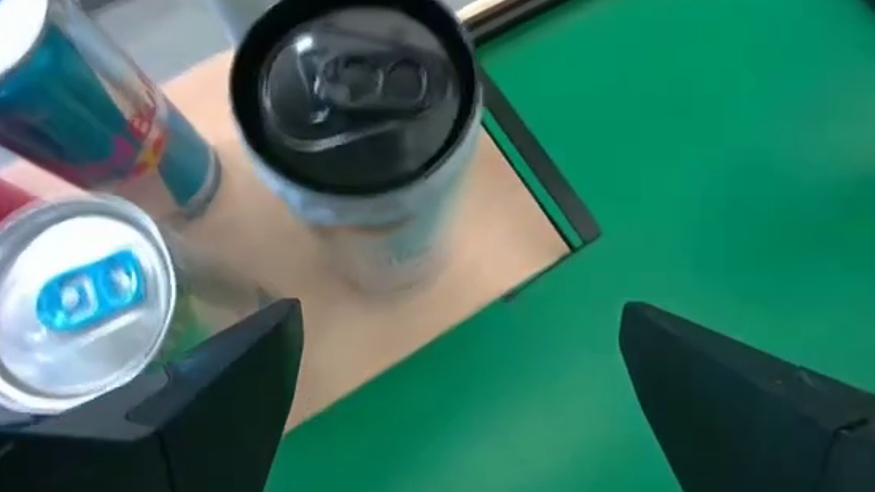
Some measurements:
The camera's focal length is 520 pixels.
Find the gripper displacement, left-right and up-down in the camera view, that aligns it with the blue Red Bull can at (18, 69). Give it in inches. 4.7 inches to the left, 2.0 inches up.
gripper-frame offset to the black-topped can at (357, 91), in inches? 0.9 inches to the left, 1.8 inches up, 0.7 inches forward.
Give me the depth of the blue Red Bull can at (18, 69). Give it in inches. Approx. 5.5 inches.
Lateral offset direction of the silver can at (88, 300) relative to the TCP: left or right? Left.
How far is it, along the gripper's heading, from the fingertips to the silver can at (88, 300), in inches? Approx. 0.4 inches.
